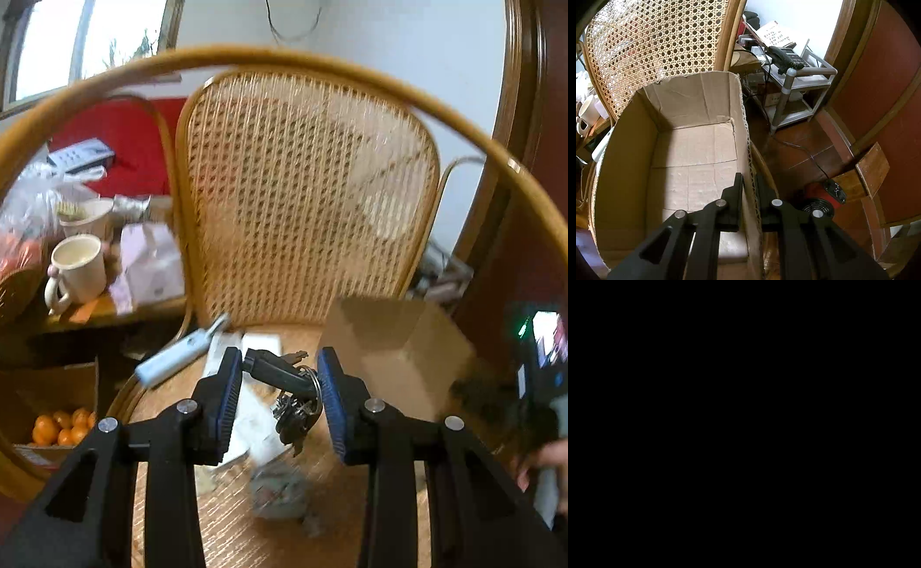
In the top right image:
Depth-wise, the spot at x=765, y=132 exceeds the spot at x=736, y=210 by 705 mm.
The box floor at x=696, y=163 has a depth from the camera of 195 mm.
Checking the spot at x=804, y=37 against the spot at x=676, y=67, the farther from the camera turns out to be the spot at x=804, y=37.
